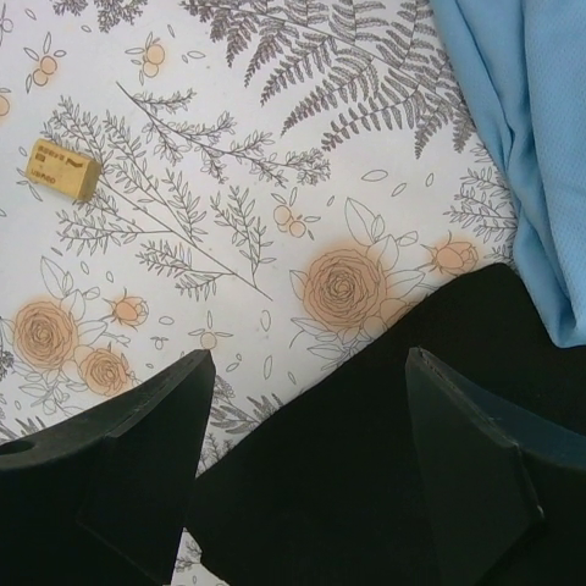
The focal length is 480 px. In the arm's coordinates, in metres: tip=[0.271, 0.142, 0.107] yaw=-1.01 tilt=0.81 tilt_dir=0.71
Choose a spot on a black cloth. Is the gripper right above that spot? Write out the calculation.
Black cloth: at (410, 488)
Where the gripper would land: (339, 322)
Error right in the image: about 0.037 m
Error up in the image: about -0.079 m
Image right, in the arm's axes = (cos(yaw), sin(yaw)) = (cos(-1.01), sin(-1.01)) = (0.532, -0.847)
Image up, in the arm's axes = (-sin(yaw), cos(yaw)) = (0.847, 0.532)
Move = error right * image right + error up * image up = 0.037 * (0.532, -0.847) + (-0.079) * (0.847, 0.532) = (-0.047, -0.073) m
New position = tip + move = (0.271, 0.142) + (-0.047, -0.073) = (0.224, 0.069) m
Distance to move = sqrt((-0.047)^2 + (-0.073)^2) = 0.087 m
Lined up (within 0.02 m)? 0.087 >= 0.02, so no
